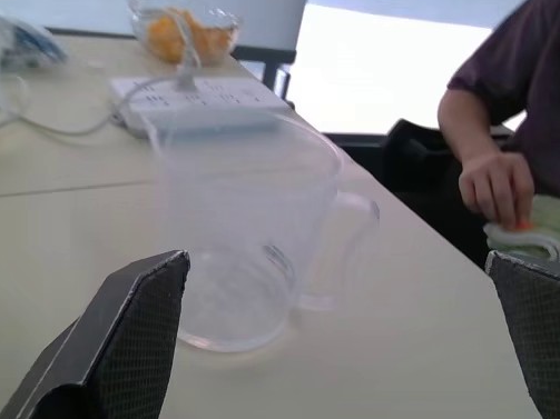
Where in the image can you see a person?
[554, 105]

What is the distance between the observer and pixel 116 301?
0.07 m

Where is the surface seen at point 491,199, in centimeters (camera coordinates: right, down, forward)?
(27.4, -1.2, 57.9)

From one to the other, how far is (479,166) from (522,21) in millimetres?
294

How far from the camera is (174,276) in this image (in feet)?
0.29

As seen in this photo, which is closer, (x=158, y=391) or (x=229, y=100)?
(x=158, y=391)

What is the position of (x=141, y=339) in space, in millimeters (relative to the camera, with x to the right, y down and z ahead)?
(-23, 22, 71)

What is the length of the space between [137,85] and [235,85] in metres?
0.13

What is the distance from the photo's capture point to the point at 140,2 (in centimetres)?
61.9

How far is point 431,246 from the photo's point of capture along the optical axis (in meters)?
0.37

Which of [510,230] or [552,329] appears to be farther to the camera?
[510,230]

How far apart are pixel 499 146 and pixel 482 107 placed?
74mm

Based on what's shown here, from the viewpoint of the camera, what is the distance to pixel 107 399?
2.30 inches

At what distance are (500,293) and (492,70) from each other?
0.79m

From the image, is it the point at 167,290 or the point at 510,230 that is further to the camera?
the point at 510,230

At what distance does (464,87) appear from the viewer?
0.81 m

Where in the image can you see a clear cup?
(243, 239)

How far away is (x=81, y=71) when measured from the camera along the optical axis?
476 millimetres

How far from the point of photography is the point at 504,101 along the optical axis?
77.7 centimetres
